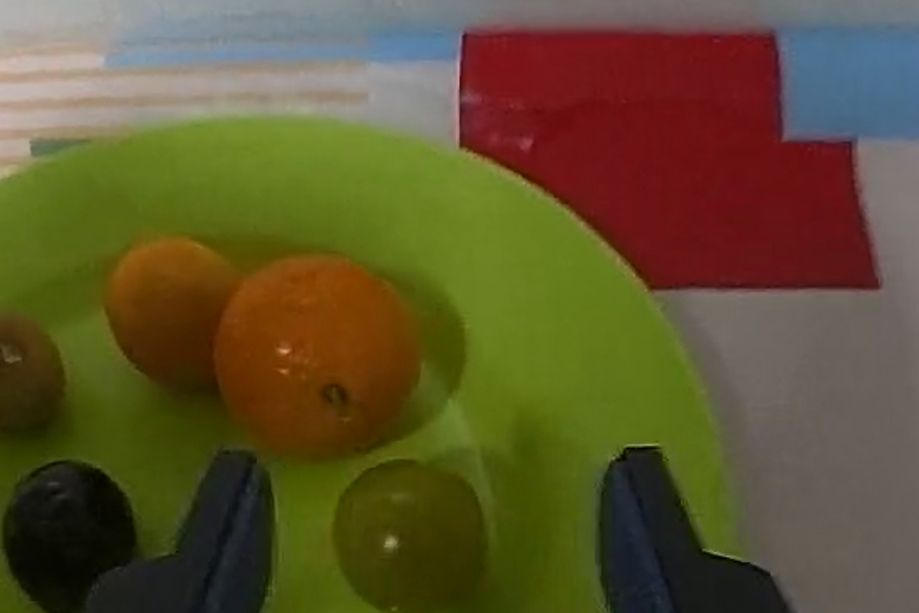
What's the grasp width for the orange at pixel <320, 343>? Give it in metres.
Roughly 0.040 metres.
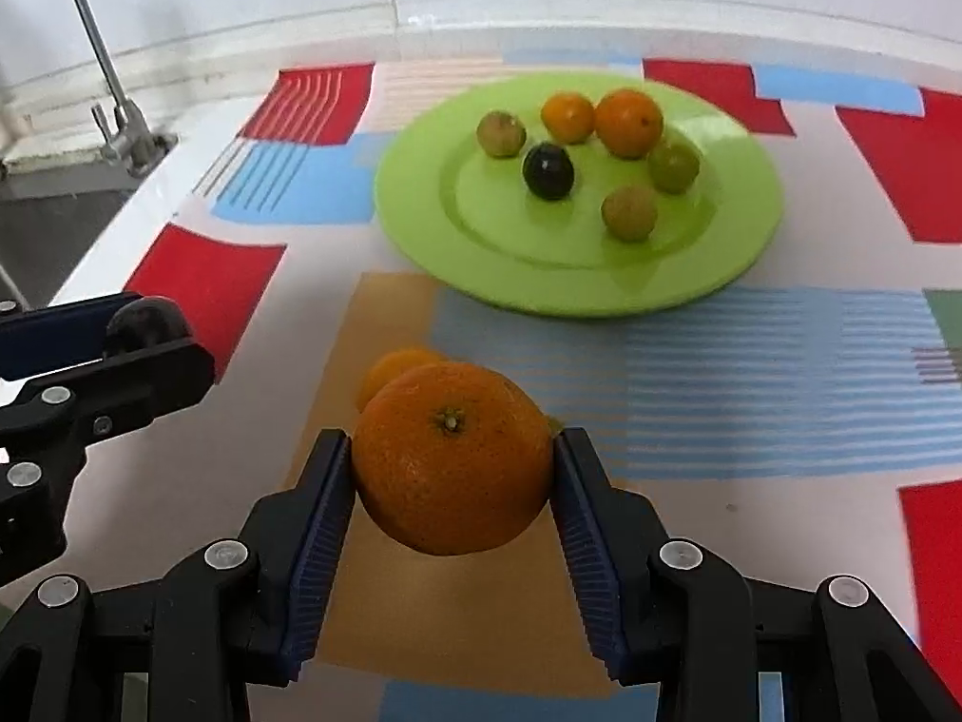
What's the grasp width for the large orange at pixel <451, 445>? Give it in metres.
Roughly 0.036 metres.
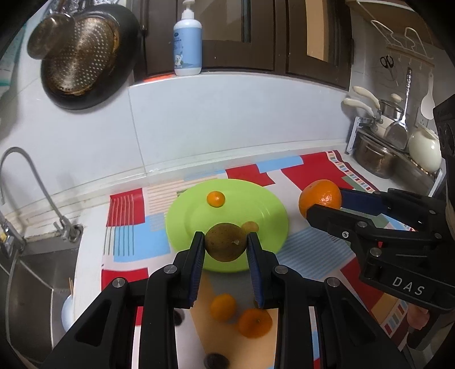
What's the grasp width for the brown kiwi at pixel <225, 240>? Give it in metres.
Roughly 0.027 metres.
